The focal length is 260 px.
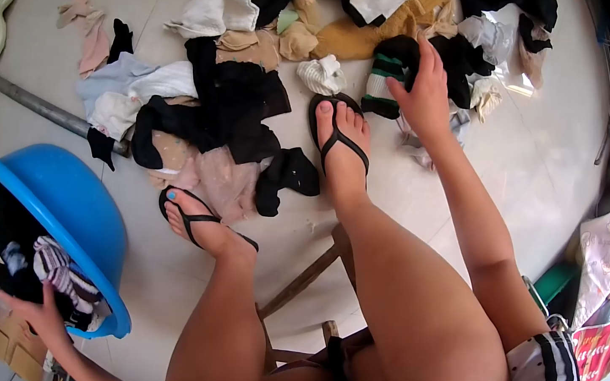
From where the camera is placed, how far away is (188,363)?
0.746ft

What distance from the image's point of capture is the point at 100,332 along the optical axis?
388 millimetres

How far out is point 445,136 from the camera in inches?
11.57

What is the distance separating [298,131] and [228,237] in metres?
0.237

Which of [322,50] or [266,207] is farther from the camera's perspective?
[266,207]

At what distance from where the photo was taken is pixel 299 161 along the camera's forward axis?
435 millimetres

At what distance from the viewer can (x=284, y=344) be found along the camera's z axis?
74.7cm

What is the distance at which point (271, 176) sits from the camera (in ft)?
1.411

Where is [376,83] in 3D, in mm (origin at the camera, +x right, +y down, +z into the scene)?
(112, -164, 368)

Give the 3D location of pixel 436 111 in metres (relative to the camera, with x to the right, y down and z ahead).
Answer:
(0.173, -0.101, 0.299)

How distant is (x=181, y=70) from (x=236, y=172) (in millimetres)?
186

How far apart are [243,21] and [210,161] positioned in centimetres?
21.8

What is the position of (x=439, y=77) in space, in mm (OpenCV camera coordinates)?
(194, -158, 311)

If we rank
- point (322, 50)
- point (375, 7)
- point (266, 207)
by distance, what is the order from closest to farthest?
1. point (375, 7)
2. point (322, 50)
3. point (266, 207)

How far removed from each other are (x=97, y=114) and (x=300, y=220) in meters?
0.445

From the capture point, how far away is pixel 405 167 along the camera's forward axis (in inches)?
20.15

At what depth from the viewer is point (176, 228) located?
1.547 ft

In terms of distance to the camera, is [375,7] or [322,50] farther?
[322,50]

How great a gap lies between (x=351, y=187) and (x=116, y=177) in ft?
1.512

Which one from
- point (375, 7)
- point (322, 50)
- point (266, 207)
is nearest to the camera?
point (375, 7)

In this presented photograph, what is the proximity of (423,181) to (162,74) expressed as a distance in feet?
1.775

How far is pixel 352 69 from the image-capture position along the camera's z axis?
1.301ft
